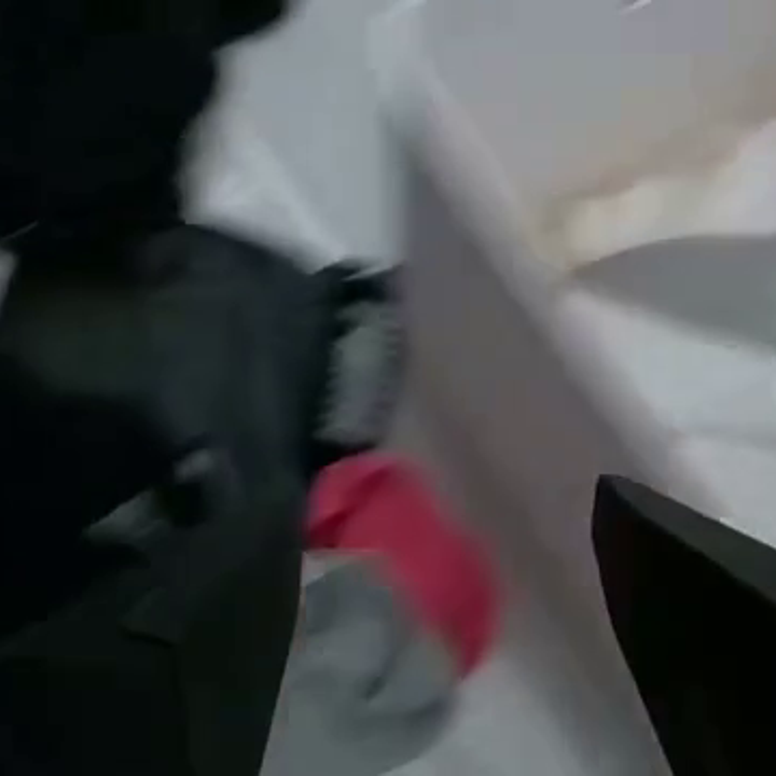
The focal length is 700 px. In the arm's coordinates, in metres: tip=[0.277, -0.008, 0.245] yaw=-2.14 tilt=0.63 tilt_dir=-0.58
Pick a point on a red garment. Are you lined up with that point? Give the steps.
Red garment: pixel (376, 509)
Spot straight below the gripper: (408, 553)
Gap right in the image: about -0.015 m
Gap up in the image: about 0.019 m
Image right, in the arm's axes = (cos(yaw), sin(yaw)) = (cos(-2.14), sin(-2.14)) = (-0.539, -0.842)
Image up, in the arm's axes = (-sin(yaw), cos(yaw)) = (0.842, -0.539)
Move = gap right * image right + gap up * image up = -0.015 * (-0.539, -0.842) + 0.019 * (0.842, -0.539) = (0.024, 0.002) m
New position = tip + move = (0.277, -0.008) + (0.024, 0.002) = (0.301, -0.006) m
Distance to move = sqrt(0.024^2 + 0.002^2) = 0.024 m
Lined up (within 0.02 m)? 0.024 >= 0.02, so no
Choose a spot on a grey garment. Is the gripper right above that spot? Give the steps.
Grey garment: pixel (365, 708)
Spot straight below the gripper: (408, 553)
Gap right in the image: about -0.019 m
Gap up in the image: about -0.065 m
Image right, in the arm's axes = (cos(yaw), sin(yaw)) = (cos(-2.14), sin(-2.14)) = (-0.539, -0.842)
Image up, in the arm's axes = (-sin(yaw), cos(yaw)) = (0.842, -0.539)
Move = gap right * image right + gap up * image up = -0.019 * (-0.539, -0.842) + (-0.065) * (0.842, -0.539) = (-0.044, 0.051) m
New position = tip + move = (0.277, -0.008) + (-0.044, 0.051) = (0.233, 0.043) m
Distance to move = sqrt((-0.044)^2 + 0.051^2) = 0.067 m
Lined up (within 0.02 m)? 0.067 >= 0.02, so no
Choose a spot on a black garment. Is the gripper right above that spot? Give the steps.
Black garment: pixel (7, 108)
Spot straight below the gripper: (408, 553)
Gap right in the image: about -0.209 m
Gap up in the image: about 0.226 m
Image right, in the arm's axes = (cos(yaw), sin(yaw)) = (cos(-2.14), sin(-2.14)) = (-0.539, -0.842)
Image up, in the arm's axes = (-sin(yaw), cos(yaw)) = (0.842, -0.539)
Move = gap right * image right + gap up * image up = -0.209 * (-0.539, -0.842) + 0.226 * (0.842, -0.539) = (0.303, 0.054) m
New position = tip + move = (0.277, -0.008) + (0.303, 0.054) = (0.580, 0.046) m
Distance to move = sqrt(0.303^2 + 0.054^2) = 0.308 m
Lined up (within 0.02 m)? 0.308 >= 0.02, so no
